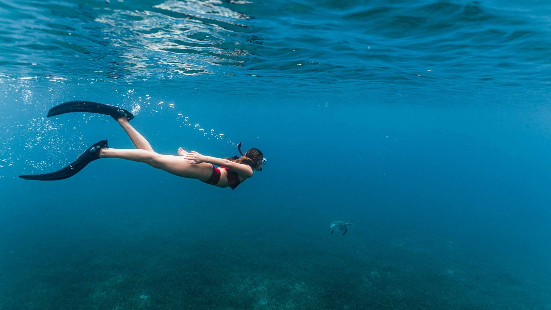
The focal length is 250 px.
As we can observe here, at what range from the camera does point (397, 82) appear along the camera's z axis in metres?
21.1

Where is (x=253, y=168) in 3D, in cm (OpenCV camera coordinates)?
(-56, 33, 642)

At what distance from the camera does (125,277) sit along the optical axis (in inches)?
491

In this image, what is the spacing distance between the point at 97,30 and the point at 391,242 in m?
21.2

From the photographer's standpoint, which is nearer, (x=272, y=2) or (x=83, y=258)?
(x=272, y=2)

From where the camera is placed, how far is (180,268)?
13.4 meters

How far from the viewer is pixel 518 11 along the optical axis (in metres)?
7.08

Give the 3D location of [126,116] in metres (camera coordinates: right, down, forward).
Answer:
(-3.79, -0.97, 6.44)

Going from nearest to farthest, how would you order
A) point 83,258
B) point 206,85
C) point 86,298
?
point 86,298, point 83,258, point 206,85

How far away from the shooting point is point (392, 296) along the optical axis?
39.7ft

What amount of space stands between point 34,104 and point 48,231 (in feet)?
177

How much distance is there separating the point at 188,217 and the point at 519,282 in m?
22.7

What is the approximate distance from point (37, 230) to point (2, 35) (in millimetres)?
13892

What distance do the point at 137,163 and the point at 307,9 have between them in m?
59.3

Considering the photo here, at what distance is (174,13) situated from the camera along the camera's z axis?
8203mm

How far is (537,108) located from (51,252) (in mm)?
58607

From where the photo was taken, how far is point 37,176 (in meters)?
5.41

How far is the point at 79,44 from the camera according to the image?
12.0m

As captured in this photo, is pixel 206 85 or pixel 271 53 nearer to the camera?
pixel 271 53

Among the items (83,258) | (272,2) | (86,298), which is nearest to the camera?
(272,2)

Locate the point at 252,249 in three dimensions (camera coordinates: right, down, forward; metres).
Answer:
(-1.50, 6.03, 16.20)

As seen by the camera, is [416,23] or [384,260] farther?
[384,260]

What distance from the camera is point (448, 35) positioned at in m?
9.18
